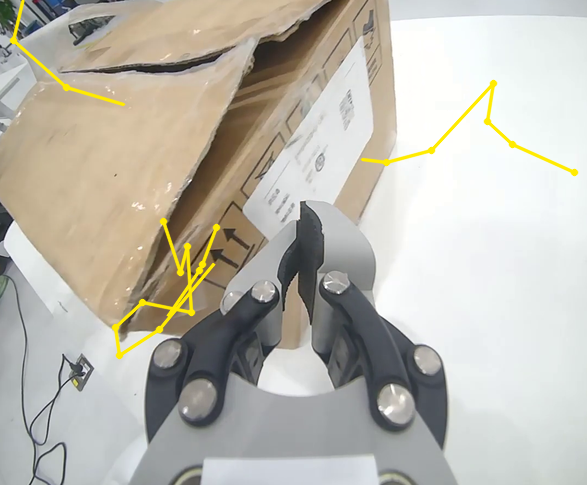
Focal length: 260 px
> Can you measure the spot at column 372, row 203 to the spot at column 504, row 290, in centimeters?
12.8
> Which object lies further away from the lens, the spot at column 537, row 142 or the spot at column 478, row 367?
spot at column 537, row 142
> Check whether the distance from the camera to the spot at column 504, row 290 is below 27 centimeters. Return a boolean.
True
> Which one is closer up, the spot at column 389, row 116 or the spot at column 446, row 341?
spot at column 446, row 341
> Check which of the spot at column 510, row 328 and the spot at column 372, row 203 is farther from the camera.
spot at column 372, row 203
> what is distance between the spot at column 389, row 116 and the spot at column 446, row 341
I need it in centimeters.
19.2
